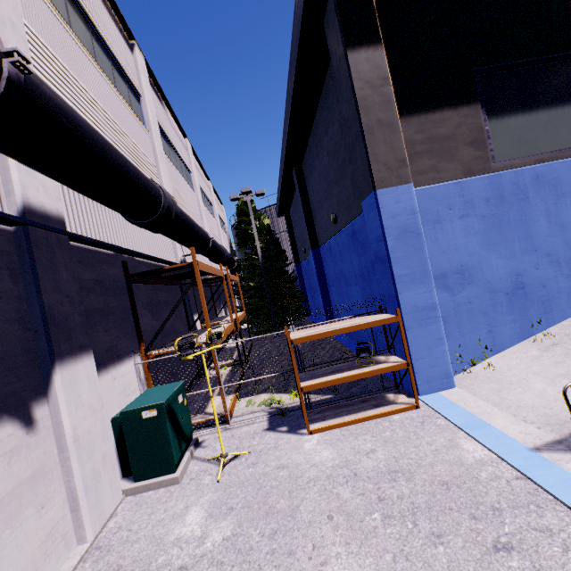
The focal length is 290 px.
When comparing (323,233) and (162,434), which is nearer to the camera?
(162,434)

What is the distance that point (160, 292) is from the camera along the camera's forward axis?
387 inches

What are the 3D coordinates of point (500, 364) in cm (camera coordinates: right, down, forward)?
(526, 193, 697)

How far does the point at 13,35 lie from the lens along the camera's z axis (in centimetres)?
500

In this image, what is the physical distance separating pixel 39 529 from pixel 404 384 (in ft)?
24.2

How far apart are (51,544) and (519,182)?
39.1 feet

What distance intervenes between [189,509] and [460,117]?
10.6m

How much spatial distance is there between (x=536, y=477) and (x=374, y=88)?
8014 millimetres

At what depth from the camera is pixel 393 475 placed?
453 cm

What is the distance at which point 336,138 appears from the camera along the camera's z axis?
10078 millimetres

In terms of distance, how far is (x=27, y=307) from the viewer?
14.3 feet

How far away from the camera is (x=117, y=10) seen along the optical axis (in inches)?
434

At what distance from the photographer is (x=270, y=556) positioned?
3.59 m

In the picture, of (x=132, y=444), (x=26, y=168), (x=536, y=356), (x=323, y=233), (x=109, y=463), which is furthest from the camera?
(x=323, y=233)

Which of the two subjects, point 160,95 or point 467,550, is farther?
point 160,95

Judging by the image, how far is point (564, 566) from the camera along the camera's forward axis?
9.28ft

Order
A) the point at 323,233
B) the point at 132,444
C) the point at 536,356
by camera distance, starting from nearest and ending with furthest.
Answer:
the point at 132,444, the point at 536,356, the point at 323,233

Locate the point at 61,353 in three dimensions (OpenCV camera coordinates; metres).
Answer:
(-3.58, 1.09, 4.56)

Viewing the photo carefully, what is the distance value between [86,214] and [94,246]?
0.76 meters

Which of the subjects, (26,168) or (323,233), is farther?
(323,233)

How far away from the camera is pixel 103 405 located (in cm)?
530

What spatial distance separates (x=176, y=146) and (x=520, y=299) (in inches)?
718

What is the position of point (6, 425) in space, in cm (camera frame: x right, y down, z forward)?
(-360, 180, 368)
